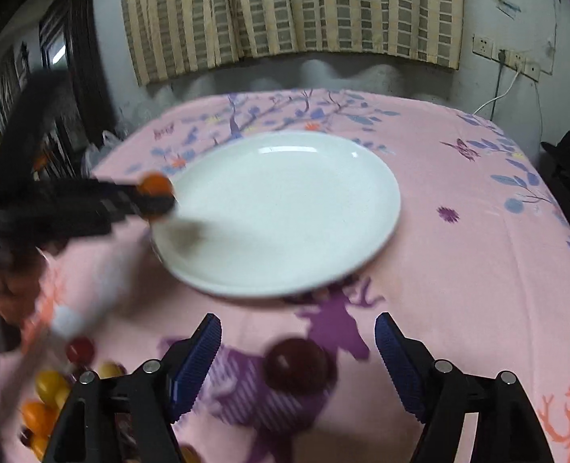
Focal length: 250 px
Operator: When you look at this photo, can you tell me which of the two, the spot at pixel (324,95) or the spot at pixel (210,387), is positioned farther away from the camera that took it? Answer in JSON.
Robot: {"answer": "spot at pixel (324,95)"}
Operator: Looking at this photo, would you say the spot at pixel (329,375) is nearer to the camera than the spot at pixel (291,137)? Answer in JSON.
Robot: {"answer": true}
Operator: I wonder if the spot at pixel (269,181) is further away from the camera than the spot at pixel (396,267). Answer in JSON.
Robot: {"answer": true}
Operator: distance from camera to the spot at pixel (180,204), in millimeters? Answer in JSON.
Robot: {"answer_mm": 272}
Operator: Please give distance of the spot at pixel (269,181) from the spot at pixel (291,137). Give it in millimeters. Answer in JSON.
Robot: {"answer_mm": 78}
